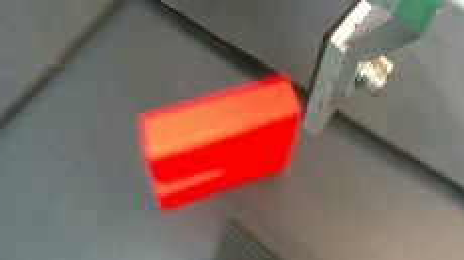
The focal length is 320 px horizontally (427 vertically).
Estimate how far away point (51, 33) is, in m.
0.30
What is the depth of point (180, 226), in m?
0.23
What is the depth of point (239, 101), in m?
0.21
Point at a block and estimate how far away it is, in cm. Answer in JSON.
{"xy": [218, 144], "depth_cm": 20.1}
